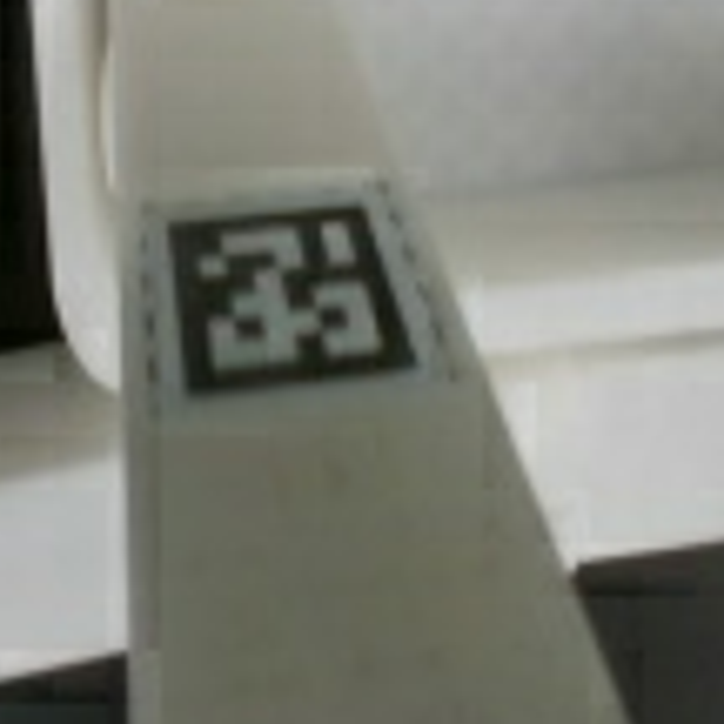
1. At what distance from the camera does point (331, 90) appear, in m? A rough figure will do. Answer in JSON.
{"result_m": 0.12}
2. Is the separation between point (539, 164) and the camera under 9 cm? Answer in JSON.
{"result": false}
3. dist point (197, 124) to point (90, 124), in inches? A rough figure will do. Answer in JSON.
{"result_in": 2}
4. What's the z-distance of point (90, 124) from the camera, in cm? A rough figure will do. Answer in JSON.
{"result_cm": 16}
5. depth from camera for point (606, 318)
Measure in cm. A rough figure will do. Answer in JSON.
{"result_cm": 17}
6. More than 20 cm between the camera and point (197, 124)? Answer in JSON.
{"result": false}
